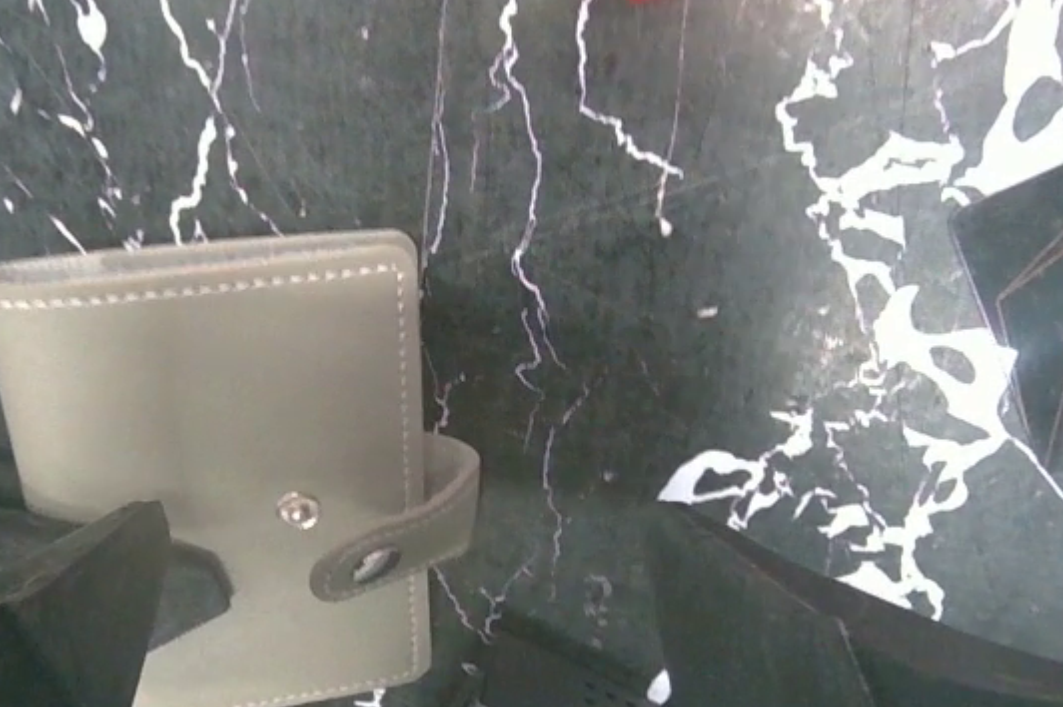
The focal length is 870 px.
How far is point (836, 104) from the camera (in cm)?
14.0
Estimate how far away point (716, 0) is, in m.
0.14
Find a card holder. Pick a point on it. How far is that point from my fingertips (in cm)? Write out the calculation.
Where the fingertips would meet: pixel (404, 523), depth ≈ 14.9 cm
Card holder: pixel (204, 364), depth ≈ 15.1 cm
Forward = object depth − fingertip depth = 15.1 − 14.9 = 0.2 cm
Right of the fingertips ≈ -3.5 cm
Down from the fingertips ≈ -2.7 cm
Distance = √(forward² + right² + down²) = √(0.2² + (-3.5)² + (-2.7)²) = 4.4 cm
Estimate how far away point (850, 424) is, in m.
0.16
